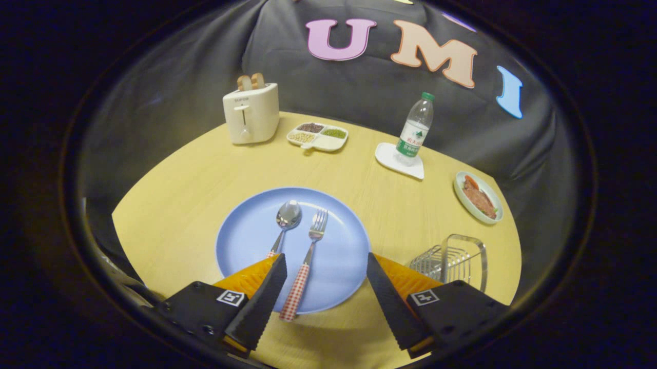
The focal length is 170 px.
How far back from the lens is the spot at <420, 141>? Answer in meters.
0.352 m

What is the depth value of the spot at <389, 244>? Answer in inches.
9.8 in

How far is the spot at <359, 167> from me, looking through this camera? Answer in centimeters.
38.6 cm

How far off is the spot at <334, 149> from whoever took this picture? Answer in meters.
0.410 m

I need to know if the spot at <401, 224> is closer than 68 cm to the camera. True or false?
true

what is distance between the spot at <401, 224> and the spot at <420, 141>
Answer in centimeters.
23.8 cm

